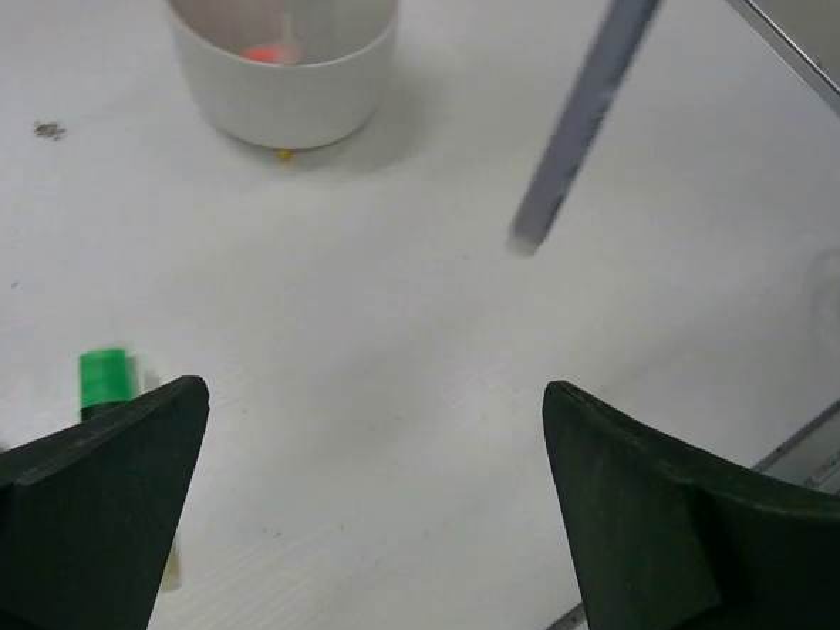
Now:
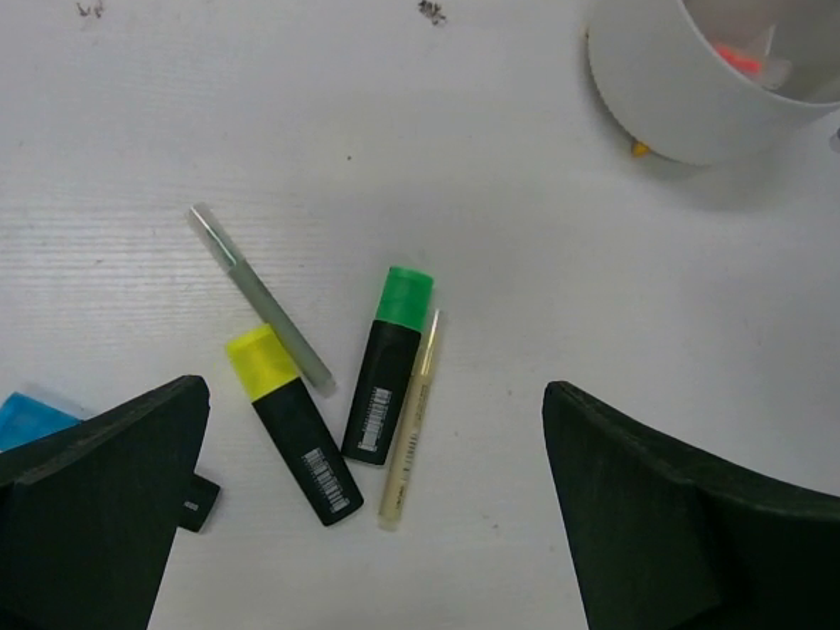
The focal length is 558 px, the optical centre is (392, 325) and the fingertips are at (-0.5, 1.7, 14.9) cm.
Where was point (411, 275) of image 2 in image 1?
[103, 354]
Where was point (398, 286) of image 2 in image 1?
[93, 369]
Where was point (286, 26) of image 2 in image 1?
out of view
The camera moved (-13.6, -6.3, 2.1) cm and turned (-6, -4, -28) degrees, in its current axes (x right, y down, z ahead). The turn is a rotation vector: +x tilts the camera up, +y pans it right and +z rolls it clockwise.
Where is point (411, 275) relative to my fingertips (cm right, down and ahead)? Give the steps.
In image 1: (103, 354)
Lens distortion: small
Without the rotation = (103, 354) rotated by (6, 4, 28) degrees = (180, 171)
Shift in x = 180 - 411 = -231 px
Pixels from centre = 180 - 392 = -212 px
Depth = (focal length * move right - pixels from centre * move ahead) / shift = (558 * (-13.6) - (-212) * 2.1) / (-231) = (-7588.8 - (-445.2)) / (-231) = -7143.6 / (-231) = 30.9 cm
Right of the camera = (x - centre x) * depth / focal length = (411 - 392) * 30.9 / 558 = 1.1 cm
Down from the camera = (y - centre y) * depth / focal length = (275 - 325) * 30.9 / 558 = -2.8 cm
From the fingertips = (right, down, depth) - fingertips = (1.1, -2.8, 30.9) - (-0.5, 1.7, 14.9) = (1.6, -4.5, 16.0) cm
Would closing now pinch that exact spot? no
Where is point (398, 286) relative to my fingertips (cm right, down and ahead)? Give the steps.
In image 1: (93, 369)
Lens distortion: small
Without the rotation = (93, 369) rotated by (6, 4, 28) degrees = (165, 179)
Shift in x = 165 - 398 = -233 px
Pixels from centre = 165 - 392 = -227 px
Depth = (focal length * move right - pixels from centre * move ahead) / shift = (558 * (-13.6) - (-227) * 2.1) / (-233) = (-7588.8 - (-476.7)) / (-233) = -7112.1 / (-233) = 30.5 cm
Right of the camera = (x - centre x) * depth / focal length = (398 - 392) * 30.5 / 558 = 0.3 cm
Down from the camera = (y - centre y) * depth / focal length = (286 - 325) * 30.5 / 558 = -2.1 cm
From the fingertips = (right, down, depth) - fingertips = (0.3, -2.1, 30.5) - (-0.5, 1.7, 14.9) = (0.8, -3.8, 15.6) cm
Would closing now pinch that exact spot? no
